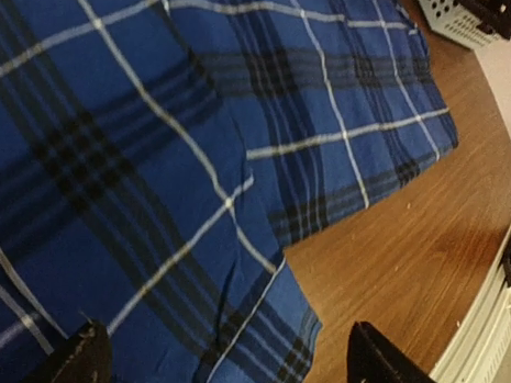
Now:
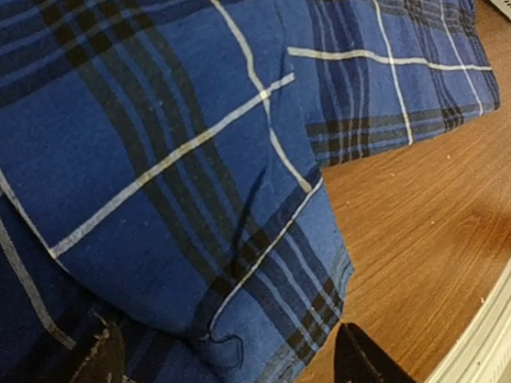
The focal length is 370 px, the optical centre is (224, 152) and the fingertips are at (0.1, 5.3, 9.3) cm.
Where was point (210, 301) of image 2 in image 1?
[202, 371]
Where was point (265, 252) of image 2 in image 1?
[241, 328]
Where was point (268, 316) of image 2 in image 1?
[248, 375]
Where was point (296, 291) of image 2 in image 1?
[270, 353]
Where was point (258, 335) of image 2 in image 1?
out of view
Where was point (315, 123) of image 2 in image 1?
[276, 210]
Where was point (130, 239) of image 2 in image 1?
[138, 337]
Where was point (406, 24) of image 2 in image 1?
[357, 94]
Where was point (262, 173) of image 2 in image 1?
[233, 267]
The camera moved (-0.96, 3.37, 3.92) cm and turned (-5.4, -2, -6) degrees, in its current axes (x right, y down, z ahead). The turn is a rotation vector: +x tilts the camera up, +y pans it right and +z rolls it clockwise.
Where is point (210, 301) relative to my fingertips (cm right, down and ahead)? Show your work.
Same point in image 1: (202, 371)
Lens distortion: too large to triangulate
Depth: about 12.2 cm
Right of the camera: about -0.5 cm
Down from the camera: about 5.2 cm
From the fingertips = (right, down, depth) - fingertips = (-0.5, 5.2, 12.2) - (0.1, 5.3, 9.3) = (-0.6, -0.1, 2.9) cm
Would the fingertips close on that exact spot? no
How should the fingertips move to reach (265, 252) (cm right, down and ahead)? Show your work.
Same point in image 1: (241, 328)
Lens distortion: too large to triangulate
Depth: about 14.0 cm
Right of the camera = (x - centre x) * depth / focal length = (265 - 224) * 14.0 / 370 = 1.6 cm
Down from the camera = (y - centre y) * depth / focal length = (252 - 152) * 14.0 / 370 = 3.8 cm
From the fingertips = (right, down, depth) - fingertips = (1.6, 3.8, 14.0) - (0.1, 5.3, 9.3) = (1.5, -1.5, 4.7) cm
Would the fingertips close on that exact spot? no
